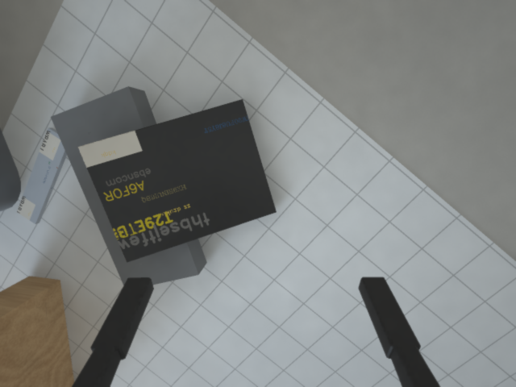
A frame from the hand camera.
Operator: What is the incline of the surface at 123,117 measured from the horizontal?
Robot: Around 0°
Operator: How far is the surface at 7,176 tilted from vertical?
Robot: Around 0°
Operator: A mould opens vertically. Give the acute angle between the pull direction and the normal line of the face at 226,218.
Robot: Around 16°
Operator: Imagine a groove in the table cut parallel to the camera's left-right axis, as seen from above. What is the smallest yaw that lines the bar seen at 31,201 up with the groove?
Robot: Around 58°
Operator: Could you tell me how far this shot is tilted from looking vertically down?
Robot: Around 15°
